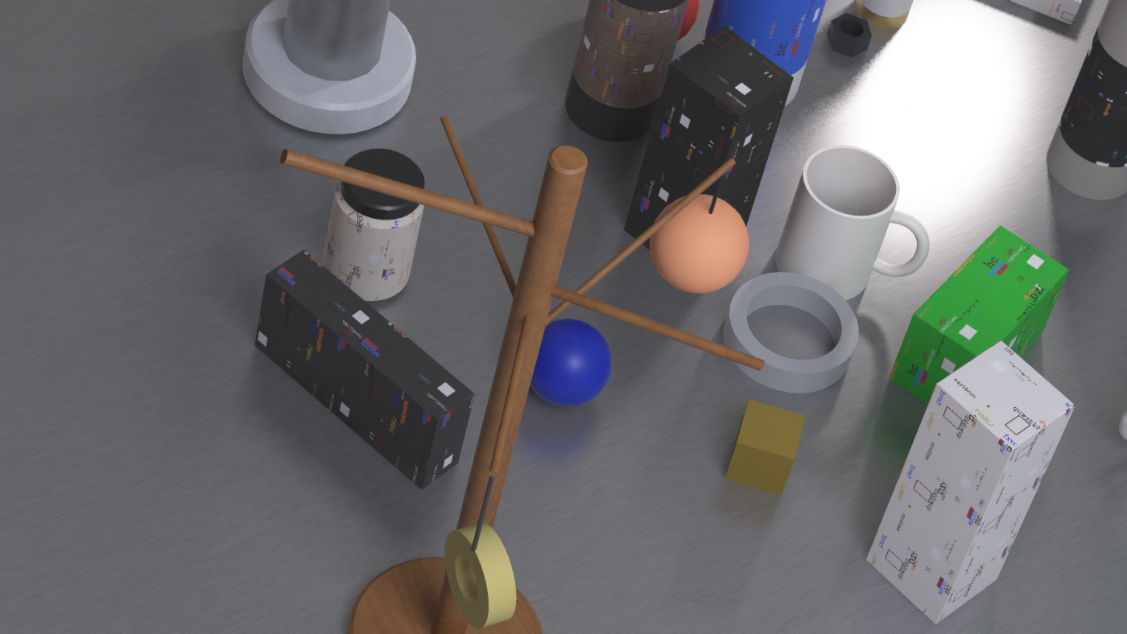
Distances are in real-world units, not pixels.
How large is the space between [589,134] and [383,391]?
39.1 centimetres

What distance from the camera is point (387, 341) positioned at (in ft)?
8.24

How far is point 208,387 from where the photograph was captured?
2.56m

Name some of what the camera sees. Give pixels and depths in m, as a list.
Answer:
- jar (374,228): 2.575 m

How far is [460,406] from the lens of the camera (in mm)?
2489

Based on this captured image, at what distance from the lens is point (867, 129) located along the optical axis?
2.86 metres

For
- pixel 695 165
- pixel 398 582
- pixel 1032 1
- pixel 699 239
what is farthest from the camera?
pixel 1032 1

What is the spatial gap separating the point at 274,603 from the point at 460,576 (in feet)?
1.04

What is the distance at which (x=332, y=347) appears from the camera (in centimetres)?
252.2

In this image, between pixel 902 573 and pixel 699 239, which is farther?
pixel 902 573

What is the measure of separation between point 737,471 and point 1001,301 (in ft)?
0.83

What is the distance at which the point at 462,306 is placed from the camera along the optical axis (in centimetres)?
265.8

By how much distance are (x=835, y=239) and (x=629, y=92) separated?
0.707 ft

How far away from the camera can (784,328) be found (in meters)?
2.70

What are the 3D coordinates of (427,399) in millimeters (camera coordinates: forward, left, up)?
(2483, 98, -60)

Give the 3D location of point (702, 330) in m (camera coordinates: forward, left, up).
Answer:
(2.685, -0.108, -0.010)

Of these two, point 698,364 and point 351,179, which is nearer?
point 351,179

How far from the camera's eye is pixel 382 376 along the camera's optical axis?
2.49 metres
